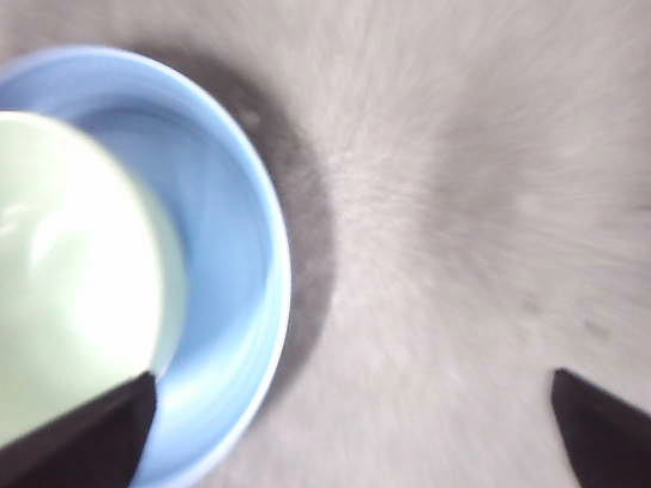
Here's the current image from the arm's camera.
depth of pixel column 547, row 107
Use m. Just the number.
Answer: 0.206
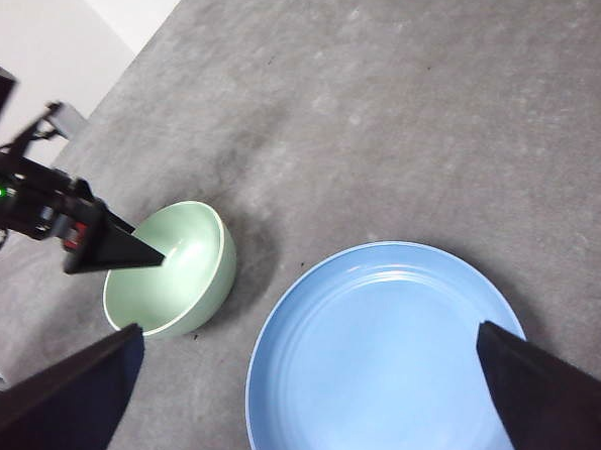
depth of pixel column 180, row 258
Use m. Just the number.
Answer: 0.489
